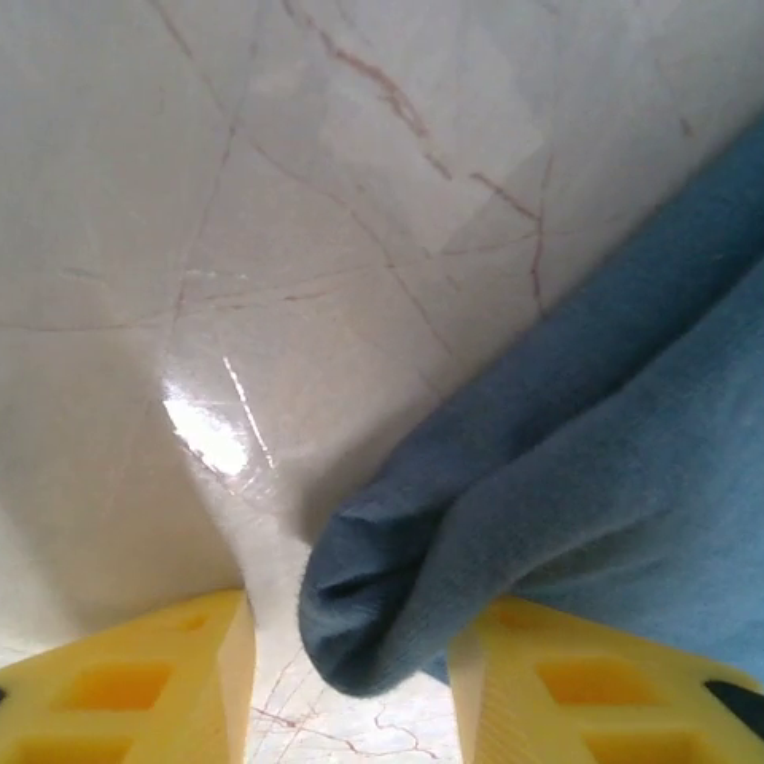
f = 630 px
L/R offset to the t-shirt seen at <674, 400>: right: 3.7 cm
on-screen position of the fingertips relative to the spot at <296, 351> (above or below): below
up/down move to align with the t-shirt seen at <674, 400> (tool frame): up: 3.9 cm
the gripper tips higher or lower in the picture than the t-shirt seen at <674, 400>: lower
